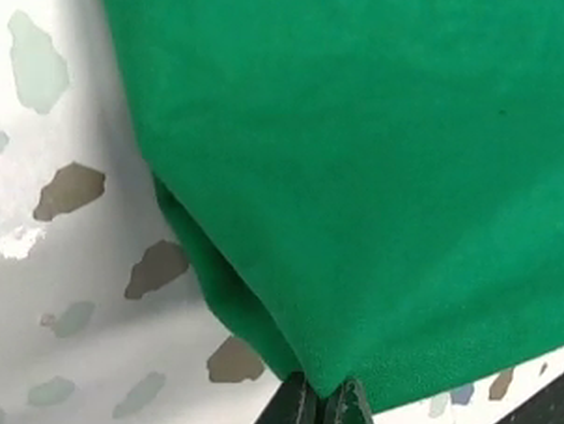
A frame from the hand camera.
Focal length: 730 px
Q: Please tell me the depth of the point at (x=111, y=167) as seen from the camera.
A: 18.8cm.
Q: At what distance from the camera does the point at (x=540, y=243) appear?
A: 21.0cm.
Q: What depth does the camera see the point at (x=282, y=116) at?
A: 20.3cm.
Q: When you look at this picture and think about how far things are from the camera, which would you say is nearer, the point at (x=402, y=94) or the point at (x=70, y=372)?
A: The point at (x=70, y=372).
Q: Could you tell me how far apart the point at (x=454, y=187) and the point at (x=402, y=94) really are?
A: 3.3cm.
